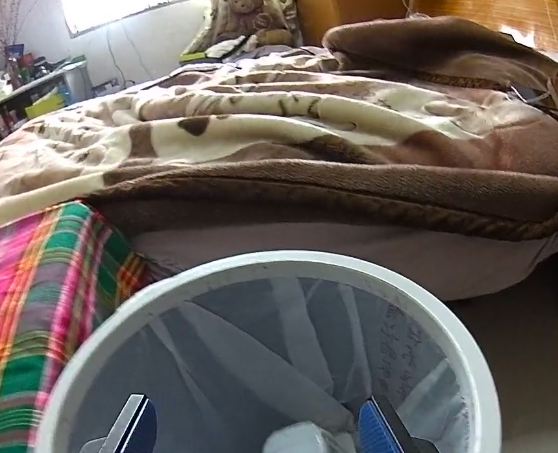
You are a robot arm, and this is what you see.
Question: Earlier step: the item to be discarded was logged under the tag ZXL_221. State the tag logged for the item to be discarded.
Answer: ZXL_221

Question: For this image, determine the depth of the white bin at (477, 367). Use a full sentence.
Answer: Seen from the camera, the white bin at (477, 367) lies at a depth of 16.8cm.

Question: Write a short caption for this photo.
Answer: Gripper over a bin beside a bed

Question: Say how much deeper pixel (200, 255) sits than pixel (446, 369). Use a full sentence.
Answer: Measured from the camera, pixel (200, 255) sits behind pixel (446, 369) by 32.2cm.

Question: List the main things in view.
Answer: A lined round bin, a bed with a patterned brown and cream blanket, a colourful plaid cloth, a teddy bear, a cluttered desk or shelf and two gripper fingers are in view.

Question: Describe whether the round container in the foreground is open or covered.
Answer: It is open at the top, with no lid on it.

